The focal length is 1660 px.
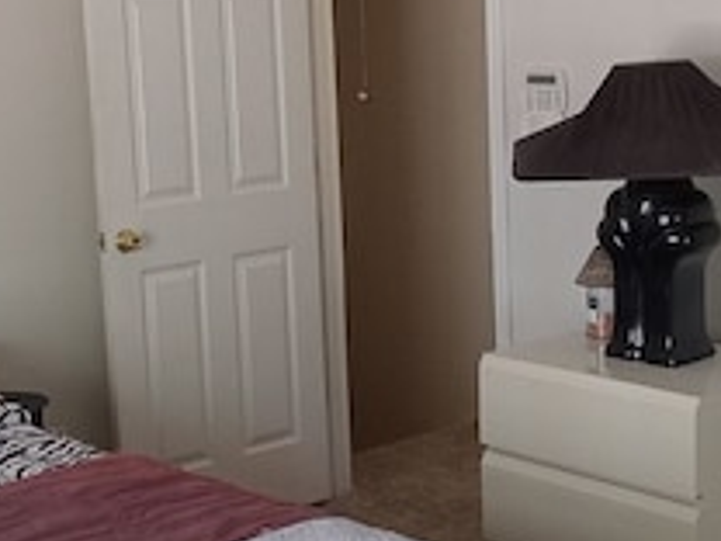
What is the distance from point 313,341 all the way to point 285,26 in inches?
35.4

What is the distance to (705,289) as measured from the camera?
12.0ft

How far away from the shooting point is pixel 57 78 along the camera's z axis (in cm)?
431

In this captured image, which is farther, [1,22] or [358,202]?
[358,202]

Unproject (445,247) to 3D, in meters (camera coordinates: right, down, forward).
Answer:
(0.29, -0.08, 5.69)

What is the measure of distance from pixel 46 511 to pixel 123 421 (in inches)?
59.5

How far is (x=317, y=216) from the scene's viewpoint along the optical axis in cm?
467

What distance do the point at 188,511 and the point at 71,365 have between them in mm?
1641

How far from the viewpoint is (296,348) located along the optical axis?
4.67 metres

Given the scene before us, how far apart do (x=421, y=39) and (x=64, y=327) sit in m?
1.84

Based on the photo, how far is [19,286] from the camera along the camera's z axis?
4301 millimetres

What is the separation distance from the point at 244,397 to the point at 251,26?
1015 mm

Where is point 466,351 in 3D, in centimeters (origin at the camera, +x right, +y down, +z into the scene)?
(36, 28, 570)

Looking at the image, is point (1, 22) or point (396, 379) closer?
point (1, 22)

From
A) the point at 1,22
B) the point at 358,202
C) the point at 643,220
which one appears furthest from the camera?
the point at 358,202

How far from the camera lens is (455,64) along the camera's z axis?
217 inches

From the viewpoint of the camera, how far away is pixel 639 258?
11.3 feet

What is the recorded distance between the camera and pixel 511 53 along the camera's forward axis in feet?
13.3

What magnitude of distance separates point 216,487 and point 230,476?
1569mm

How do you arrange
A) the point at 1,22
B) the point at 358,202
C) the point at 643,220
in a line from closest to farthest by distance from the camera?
the point at 643,220 < the point at 1,22 < the point at 358,202

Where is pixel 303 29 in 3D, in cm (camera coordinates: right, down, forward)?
(-16, -66, 454)

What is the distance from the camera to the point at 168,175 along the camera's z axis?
4.34m
